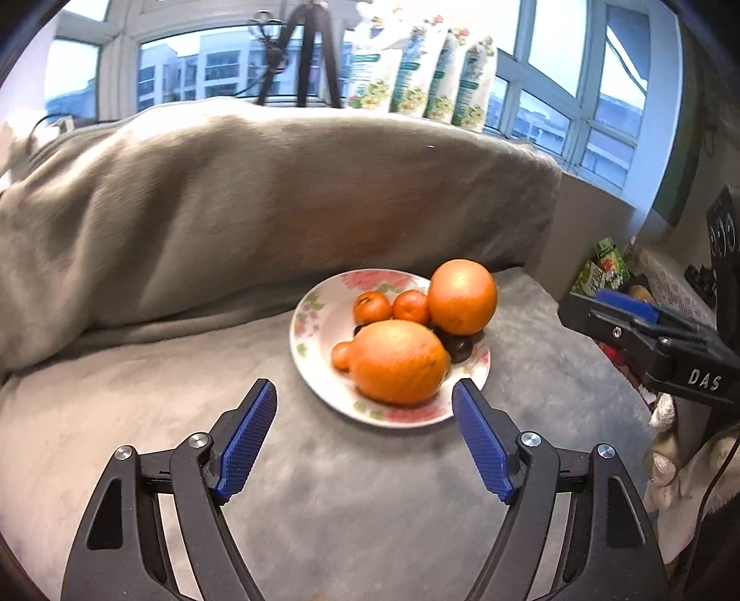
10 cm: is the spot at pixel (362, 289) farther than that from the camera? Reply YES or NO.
YES
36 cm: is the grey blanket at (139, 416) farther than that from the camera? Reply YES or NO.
NO
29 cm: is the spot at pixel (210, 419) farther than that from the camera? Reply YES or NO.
NO
